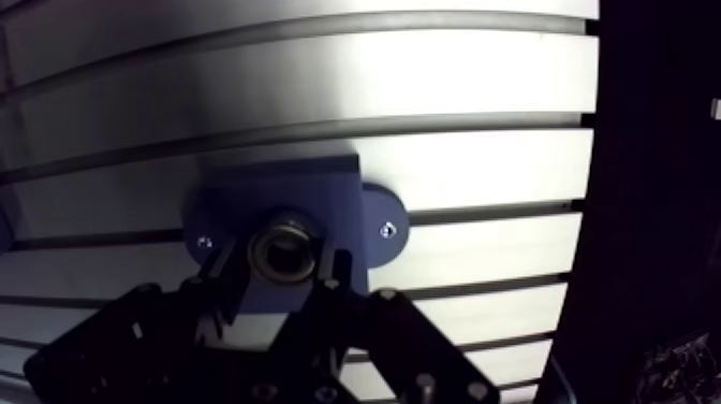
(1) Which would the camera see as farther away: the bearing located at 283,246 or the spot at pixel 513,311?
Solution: The spot at pixel 513,311
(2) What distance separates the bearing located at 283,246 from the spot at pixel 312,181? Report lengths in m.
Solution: 0.032 m
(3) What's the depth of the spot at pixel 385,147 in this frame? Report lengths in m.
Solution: 0.197 m
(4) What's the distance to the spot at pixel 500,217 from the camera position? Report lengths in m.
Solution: 0.216 m
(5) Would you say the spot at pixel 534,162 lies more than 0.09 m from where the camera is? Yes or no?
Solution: Yes
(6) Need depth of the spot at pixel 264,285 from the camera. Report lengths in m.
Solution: 0.198 m
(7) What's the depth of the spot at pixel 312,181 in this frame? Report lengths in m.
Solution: 0.178 m
